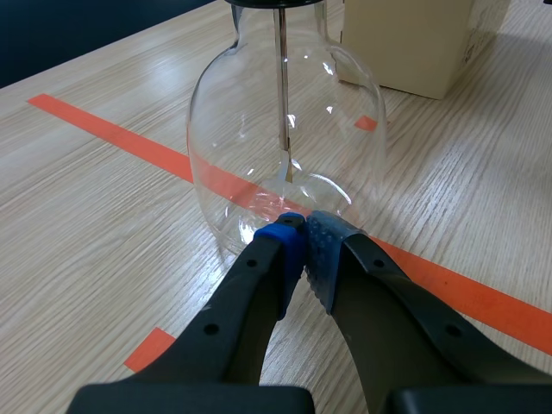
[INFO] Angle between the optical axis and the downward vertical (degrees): 46 degrees
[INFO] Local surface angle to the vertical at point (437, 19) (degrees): 0 degrees
